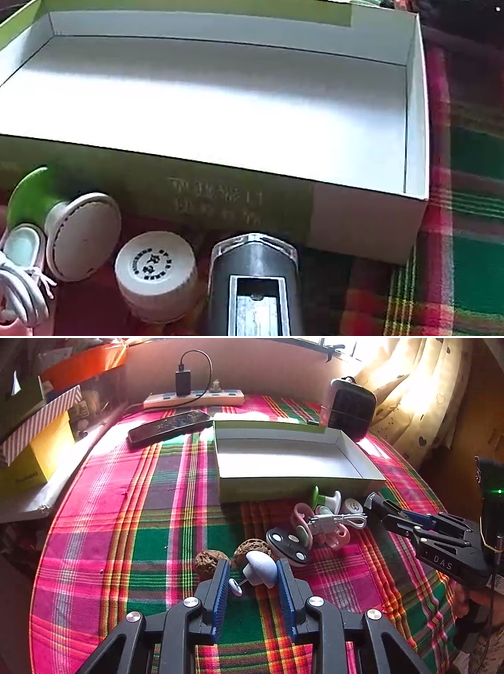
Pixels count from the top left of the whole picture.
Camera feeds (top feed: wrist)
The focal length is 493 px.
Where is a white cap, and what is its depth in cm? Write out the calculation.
Pixel: (155, 273)
Edges: (144, 233), (172, 321)
Apparent size = sqrt((172 - 144)^2 + (321 - 233)^2) = 92 px
True size ≈ 3.1 cm
Distance = focal length * true size / apparent size = 493 * 3.1 / 92 = 16.6 cm
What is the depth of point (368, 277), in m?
0.17
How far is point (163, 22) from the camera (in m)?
0.28
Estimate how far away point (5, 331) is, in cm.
14.0
